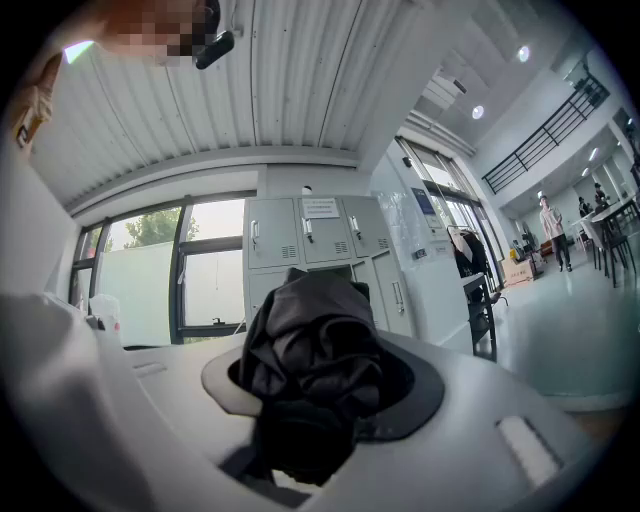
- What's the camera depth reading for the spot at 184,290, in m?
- 1.21 meters
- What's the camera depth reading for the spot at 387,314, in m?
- 0.63 meters
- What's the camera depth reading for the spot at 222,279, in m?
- 1.34 meters
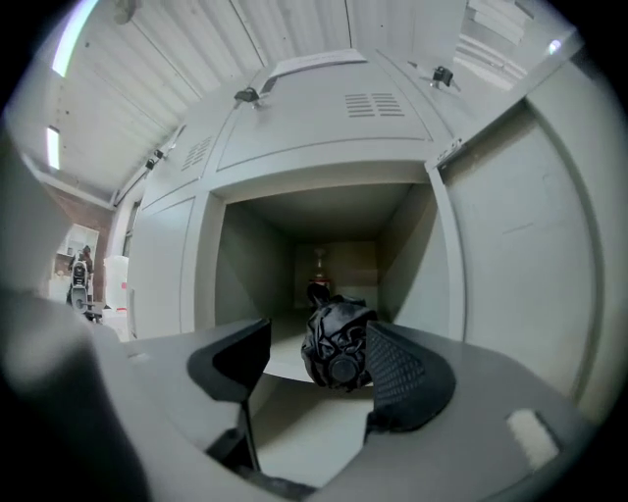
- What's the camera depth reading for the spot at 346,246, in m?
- 0.51 meters
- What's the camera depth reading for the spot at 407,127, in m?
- 0.12 meters
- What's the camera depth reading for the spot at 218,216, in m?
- 0.17 meters
